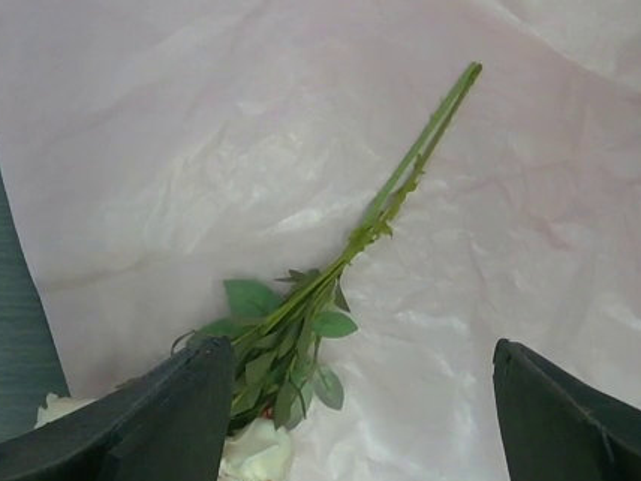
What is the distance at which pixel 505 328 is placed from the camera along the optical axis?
1.417 feet

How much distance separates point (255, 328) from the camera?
36.4 centimetres

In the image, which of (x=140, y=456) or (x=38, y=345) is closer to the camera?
(x=140, y=456)

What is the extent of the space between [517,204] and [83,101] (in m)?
0.325

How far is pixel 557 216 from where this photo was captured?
0.458 m

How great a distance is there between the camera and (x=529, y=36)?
19.30 inches

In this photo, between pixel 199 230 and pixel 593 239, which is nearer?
pixel 199 230

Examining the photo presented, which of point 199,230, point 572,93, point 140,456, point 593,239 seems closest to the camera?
point 140,456

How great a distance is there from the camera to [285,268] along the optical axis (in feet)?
1.378

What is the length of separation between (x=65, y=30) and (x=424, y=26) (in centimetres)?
26.4

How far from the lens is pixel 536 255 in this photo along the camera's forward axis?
17.61 inches

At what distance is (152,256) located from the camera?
40.6cm

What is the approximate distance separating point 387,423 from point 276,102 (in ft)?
0.801

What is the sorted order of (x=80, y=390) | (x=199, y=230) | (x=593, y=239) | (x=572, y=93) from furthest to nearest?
(x=572, y=93)
(x=593, y=239)
(x=199, y=230)
(x=80, y=390)

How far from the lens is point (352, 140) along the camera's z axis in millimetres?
446

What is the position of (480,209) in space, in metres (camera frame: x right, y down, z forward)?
(0.124, -0.024, 0.452)

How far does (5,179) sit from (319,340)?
0.758 feet

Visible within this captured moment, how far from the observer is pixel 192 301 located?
1.327 ft

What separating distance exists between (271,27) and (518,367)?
0.386 m

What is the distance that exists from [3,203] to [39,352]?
0.333 ft

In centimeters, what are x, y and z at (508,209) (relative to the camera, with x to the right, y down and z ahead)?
(14.8, -2.5, 45.5)

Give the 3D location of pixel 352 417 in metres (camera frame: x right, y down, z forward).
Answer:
(0.023, 0.124, 0.404)

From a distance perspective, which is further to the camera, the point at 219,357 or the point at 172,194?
the point at 172,194
